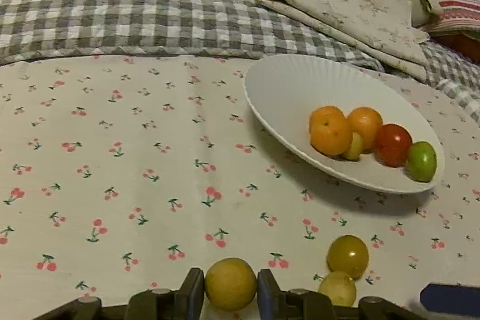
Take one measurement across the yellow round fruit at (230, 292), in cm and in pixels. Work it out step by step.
Real span ≈ 2.6 cm
Edge pixels: (230, 258), (230, 313)
Span in pixels = 313 - 258 = 55 px
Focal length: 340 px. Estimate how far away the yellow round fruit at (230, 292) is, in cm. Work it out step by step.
Depth = focal length · real span / span in pixels = 340 · 2.6 / 55 = 16.1 cm
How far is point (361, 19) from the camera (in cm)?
51.8
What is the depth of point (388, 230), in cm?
25.9
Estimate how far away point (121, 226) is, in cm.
21.9
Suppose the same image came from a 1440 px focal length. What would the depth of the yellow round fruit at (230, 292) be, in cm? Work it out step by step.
Depth = focal length · real span / span in pixels = 1440 · 2.6 / 55 = 68.1 cm
